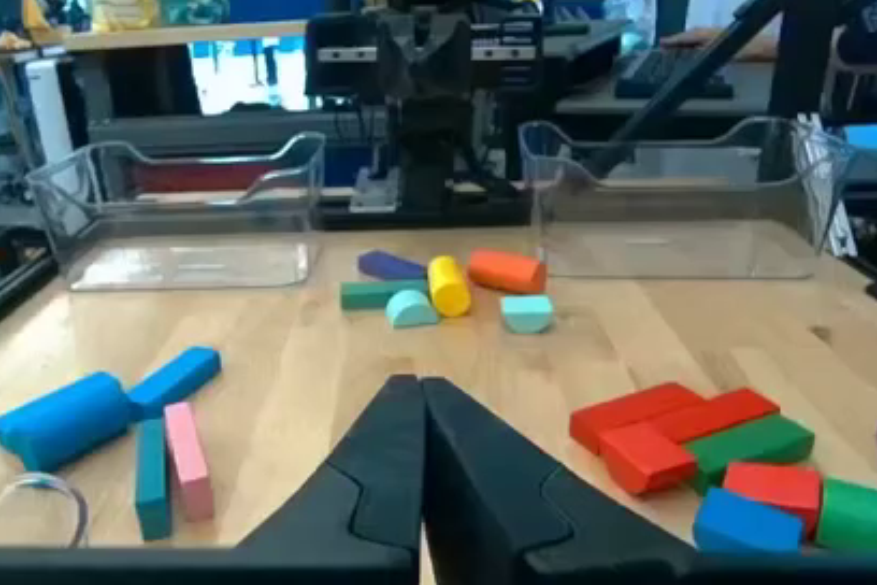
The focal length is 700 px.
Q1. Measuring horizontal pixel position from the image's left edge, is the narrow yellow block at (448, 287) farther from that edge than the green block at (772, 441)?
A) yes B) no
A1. B) no

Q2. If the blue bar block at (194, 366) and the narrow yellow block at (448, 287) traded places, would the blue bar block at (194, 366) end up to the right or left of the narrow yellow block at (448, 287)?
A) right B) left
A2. A) right

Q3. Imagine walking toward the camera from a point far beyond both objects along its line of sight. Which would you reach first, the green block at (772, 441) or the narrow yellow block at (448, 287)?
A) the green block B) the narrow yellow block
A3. B) the narrow yellow block

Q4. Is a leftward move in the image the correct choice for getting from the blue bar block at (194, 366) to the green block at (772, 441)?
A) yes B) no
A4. B) no

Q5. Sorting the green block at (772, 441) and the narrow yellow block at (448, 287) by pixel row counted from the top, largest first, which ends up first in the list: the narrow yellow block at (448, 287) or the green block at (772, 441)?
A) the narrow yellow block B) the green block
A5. B) the green block

